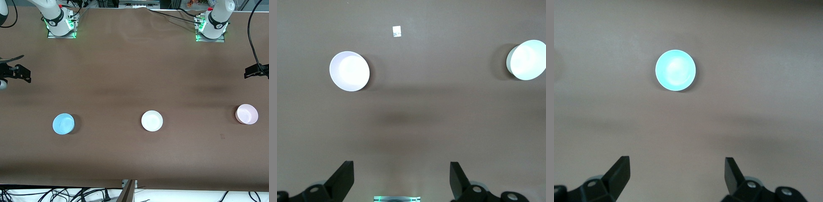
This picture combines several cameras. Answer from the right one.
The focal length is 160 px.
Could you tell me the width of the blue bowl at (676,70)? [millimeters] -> roughly 125 mm
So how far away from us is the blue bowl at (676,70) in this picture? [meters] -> roughly 0.518 m
